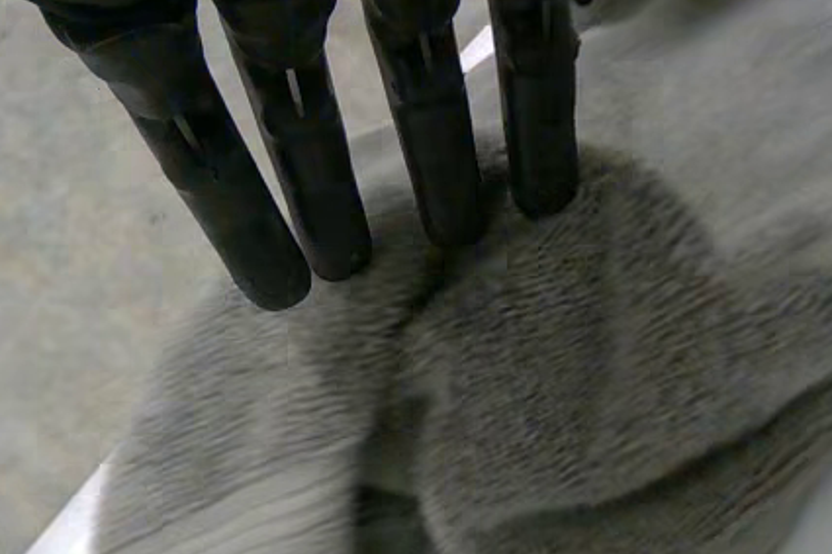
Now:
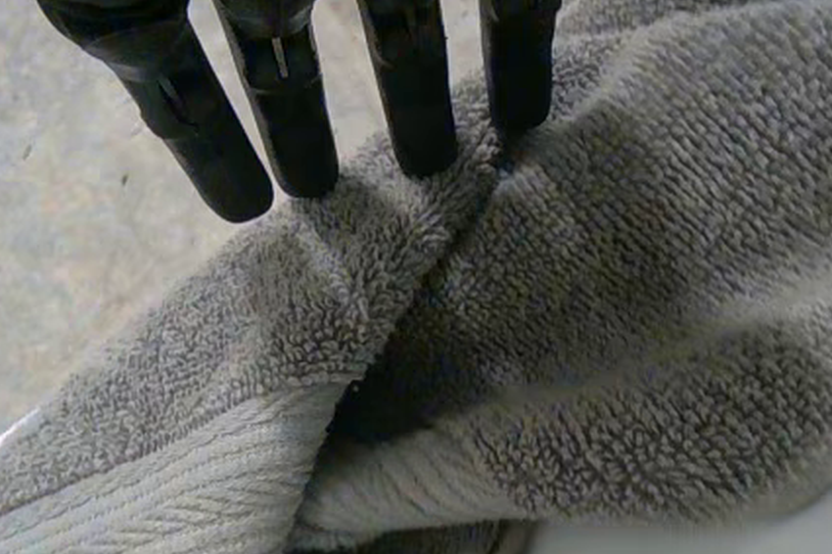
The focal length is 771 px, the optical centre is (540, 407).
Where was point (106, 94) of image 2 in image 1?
[124, 145]
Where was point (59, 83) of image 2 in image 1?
[79, 143]
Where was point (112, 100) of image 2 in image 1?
[129, 150]
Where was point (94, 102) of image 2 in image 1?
[114, 155]
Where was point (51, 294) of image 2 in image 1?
[112, 336]
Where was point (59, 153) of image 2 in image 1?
[92, 207]
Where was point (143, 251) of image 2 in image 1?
[183, 280]
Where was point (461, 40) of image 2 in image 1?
hidden
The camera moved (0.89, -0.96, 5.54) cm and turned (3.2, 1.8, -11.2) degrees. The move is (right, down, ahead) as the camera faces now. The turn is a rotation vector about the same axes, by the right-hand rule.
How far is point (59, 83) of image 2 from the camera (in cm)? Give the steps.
In image 1: (79, 143)
Lens distortion: small
Without the rotation = (79, 143) rotated by (-3.2, -1.8, 11.2) degrees = (112, 100)
Disparity in x = 112 - 59 = 53 px
Pixels from centre = 112 - 540 = -428 px
Depth = (focal length × move right - pixels from centre × move ahead) / disparity = (771 × 0.89 - (-428) × 5.54) / 53 = (686.19 - (-2371.12)) / 53 = 3057.31 / 53 = 57.7 cm
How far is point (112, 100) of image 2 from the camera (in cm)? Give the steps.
In image 1: (129, 150)
Lens distortion: small
Without the rotation = (129, 150) rotated by (-3.2, -1.8, 11.2) degrees = (160, 117)
Disparity in x = 160 - 112 = 48 px
Pixels from centre = 160 - 540 = -380 px
Depth = (focal length × move right - pixels from centre × move ahead) / disparity = (771 × 0.89 - (-380) × 5.54) / 48 = (686.19 - (-2105.2)) / 48 = 2791.39 / 48 = 58.2 cm
